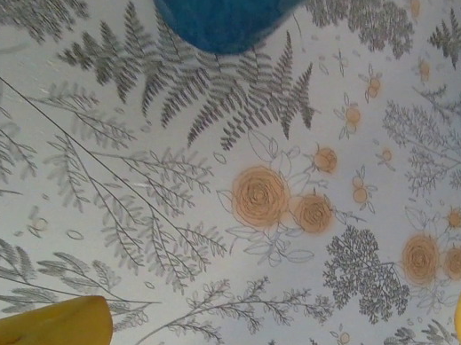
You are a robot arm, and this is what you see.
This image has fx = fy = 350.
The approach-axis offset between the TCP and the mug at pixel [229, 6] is 12.2 centimeters.
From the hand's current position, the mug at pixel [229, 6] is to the left.
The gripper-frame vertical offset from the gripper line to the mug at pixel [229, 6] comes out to 7.6 centimeters up.
